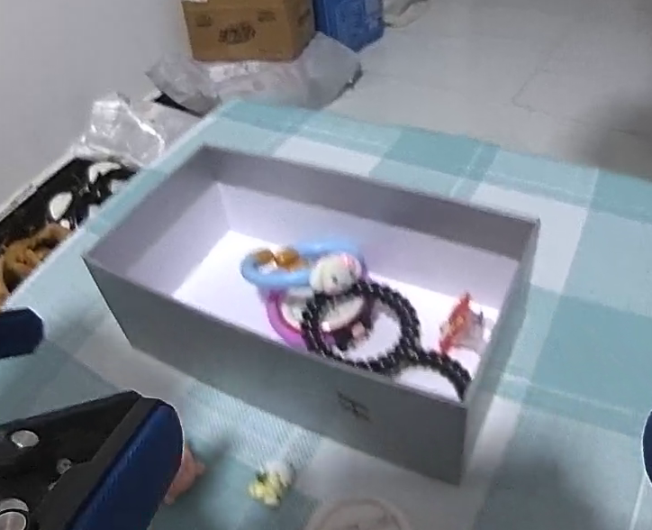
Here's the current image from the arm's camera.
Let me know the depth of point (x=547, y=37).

The depth is 142.8 cm.

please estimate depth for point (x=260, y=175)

Somewhere near 28.7 cm.

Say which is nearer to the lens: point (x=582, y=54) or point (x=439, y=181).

That would be point (x=439, y=181).

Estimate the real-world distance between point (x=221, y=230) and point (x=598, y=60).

Approximately 138.0 cm.

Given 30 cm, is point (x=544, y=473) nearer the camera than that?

yes

